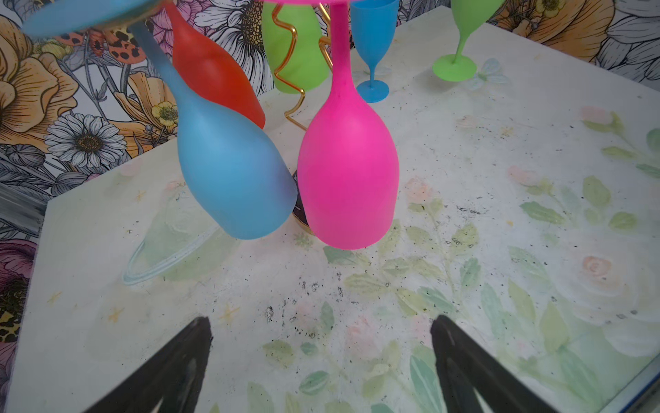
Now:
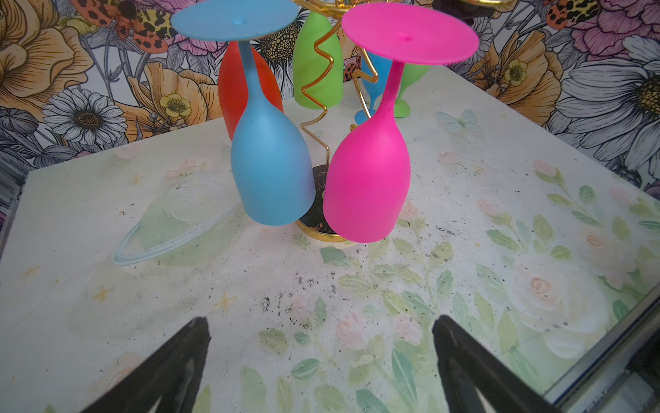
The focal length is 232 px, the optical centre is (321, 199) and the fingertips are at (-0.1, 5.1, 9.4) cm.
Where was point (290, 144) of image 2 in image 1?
[245, 143]
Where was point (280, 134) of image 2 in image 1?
[228, 133]
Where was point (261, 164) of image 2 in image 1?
[211, 174]
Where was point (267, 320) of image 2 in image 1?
[272, 332]
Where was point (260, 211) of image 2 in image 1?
[229, 225]
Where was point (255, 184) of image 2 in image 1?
[212, 198]
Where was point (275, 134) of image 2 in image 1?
[220, 135]
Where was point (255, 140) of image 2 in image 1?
[198, 147]
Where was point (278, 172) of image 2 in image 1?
[235, 177]
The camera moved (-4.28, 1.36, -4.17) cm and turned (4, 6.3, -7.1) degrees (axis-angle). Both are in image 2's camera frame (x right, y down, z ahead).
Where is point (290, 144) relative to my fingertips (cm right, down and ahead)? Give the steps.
Same point in image 1: (245, 143)
Lens distortion: small
With the camera's turn undone = (245, 143) rotated by (-4, -6.3, 7.1) degrees = (224, 147)
Shift in x = 224 − 290 = -66 px
Pixels from centre = 224 − 321 = -97 px
Depth = (focal length × move right − pixels from centre × move ahead) / shift = (232 × (-4.28) − (-97) × (-4.17)) / (-66) = (-992.96 − 404.49) / (-66) = -1397.45 / (-66) = 21.2 cm
Right of the camera ≈ -2.9 cm
Down from the camera ≈ -4.7 cm
From the fingertips = (right, down, depth) − fingertips = (-2.9, -4.7, 21.2) − (-0.1, 5.1, 9.4) = (-2.8, -9.8, 11.8) cm
Would closing now pinch that exact spot? no
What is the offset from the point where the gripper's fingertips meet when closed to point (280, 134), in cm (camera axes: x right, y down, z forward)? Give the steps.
Same point in image 1: (228, 133)
Lens distortion: small
With the camera's turn undone = (228, 133) rotated by (-4, -6.3, 7.1) degrees = (208, 135)
Shift in x = 208 − 280 = -72 px
Pixels from centre = 208 − 321 = -113 px
Depth = (focal length × move right − pixels from centre × move ahead) / shift = (232 × (-4.28) − (-113) × (-4.17)) / (-72) = (-992.96 − 471.21) / (-72) = -1464.17 / (-72) = 20.3 cm
Right of the camera ≈ -3.6 cm
Down from the camera ≈ -5.3 cm
From the fingertips = (right, down, depth) − fingertips = (-3.6, -5.3, 20.3) − (-0.1, 5.1, 9.4) = (-3.5, -10.4, 10.9) cm
Would closing now pinch that exact spot? no
